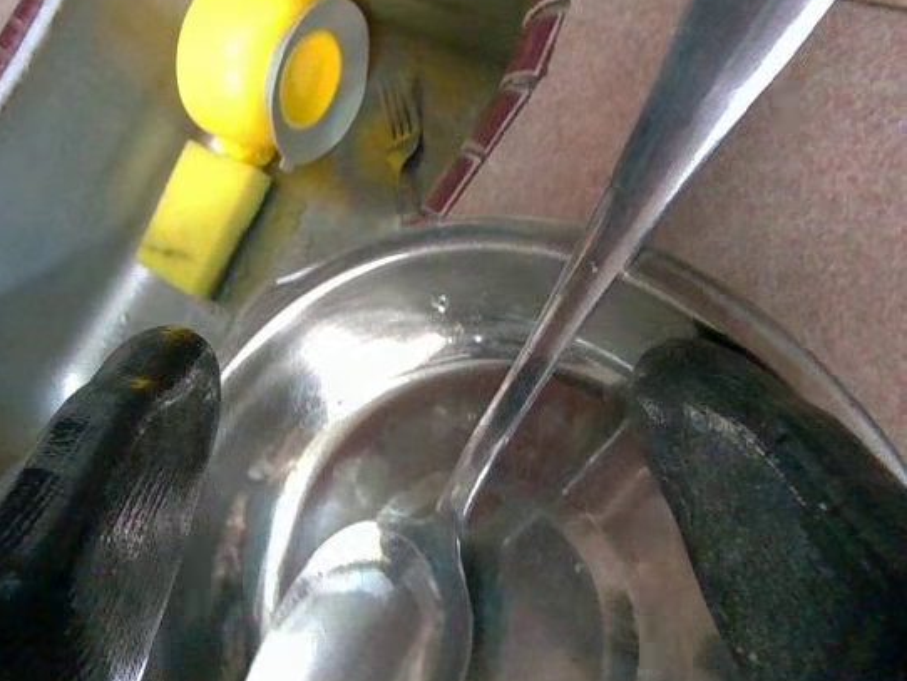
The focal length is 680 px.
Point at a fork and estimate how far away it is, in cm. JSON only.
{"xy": [399, 102], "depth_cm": 38.7}
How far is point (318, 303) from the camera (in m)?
0.141
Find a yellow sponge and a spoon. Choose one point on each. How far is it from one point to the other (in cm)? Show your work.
Yellow sponge: at (206, 211), depth ~ 41.9 cm
Spoon: at (368, 634), depth ~ 12.2 cm
Gap in the image plane ~ 16.2 cm
Depth gap = 41.9 - 12.2 = 29.7 cm
Distance = sqrt(gap in the image plane**2 + depth gap**2) = sqrt(16.2**2 + 29.7**2) = 33.8 cm
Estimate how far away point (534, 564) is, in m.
0.120
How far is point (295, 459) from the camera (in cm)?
15.1
